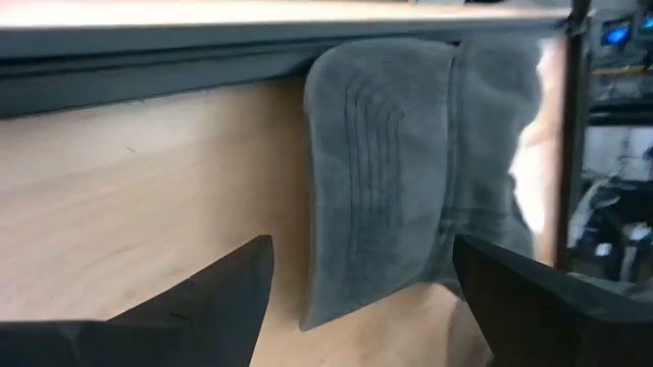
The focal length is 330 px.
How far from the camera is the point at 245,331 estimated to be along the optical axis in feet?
0.270

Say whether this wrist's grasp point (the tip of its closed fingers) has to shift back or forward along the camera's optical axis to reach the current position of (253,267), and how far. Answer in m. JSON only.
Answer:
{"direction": "back", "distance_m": 0.023}

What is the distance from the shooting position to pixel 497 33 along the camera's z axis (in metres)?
0.265

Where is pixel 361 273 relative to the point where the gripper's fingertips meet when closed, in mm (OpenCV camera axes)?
(5, 22, 45)

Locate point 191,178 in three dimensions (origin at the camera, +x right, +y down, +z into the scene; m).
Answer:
(-0.054, -0.003, 0.129)

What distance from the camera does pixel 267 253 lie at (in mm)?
101

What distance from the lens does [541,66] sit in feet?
1.266

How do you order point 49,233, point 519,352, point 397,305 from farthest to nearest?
point 397,305 → point 49,233 → point 519,352

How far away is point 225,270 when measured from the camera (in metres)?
0.079

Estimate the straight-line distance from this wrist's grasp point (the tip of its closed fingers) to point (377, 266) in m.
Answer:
0.054

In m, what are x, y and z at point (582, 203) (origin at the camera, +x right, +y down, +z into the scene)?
(0.428, 0.028, 0.553)

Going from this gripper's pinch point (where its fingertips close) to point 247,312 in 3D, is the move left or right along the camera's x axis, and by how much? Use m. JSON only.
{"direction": "left", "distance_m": 0.031}

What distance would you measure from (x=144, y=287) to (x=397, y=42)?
151mm

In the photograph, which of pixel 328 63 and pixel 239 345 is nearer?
pixel 239 345

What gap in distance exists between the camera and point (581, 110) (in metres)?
0.488

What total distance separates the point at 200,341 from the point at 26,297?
3.17 inches

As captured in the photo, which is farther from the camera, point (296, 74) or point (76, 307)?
point (296, 74)

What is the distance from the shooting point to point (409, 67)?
152 millimetres

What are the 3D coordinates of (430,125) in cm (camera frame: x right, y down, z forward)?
(4.8, -2.9, 15.8)

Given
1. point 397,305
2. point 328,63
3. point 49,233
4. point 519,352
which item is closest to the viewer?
point 519,352

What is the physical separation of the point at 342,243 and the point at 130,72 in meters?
0.099

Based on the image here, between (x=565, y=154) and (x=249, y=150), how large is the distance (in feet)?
1.770

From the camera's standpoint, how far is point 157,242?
12.4 cm

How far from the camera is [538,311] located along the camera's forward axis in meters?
0.069

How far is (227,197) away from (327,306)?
6.7 cm

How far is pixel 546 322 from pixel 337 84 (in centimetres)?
10.1

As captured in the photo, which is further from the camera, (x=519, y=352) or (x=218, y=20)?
(x=218, y=20)
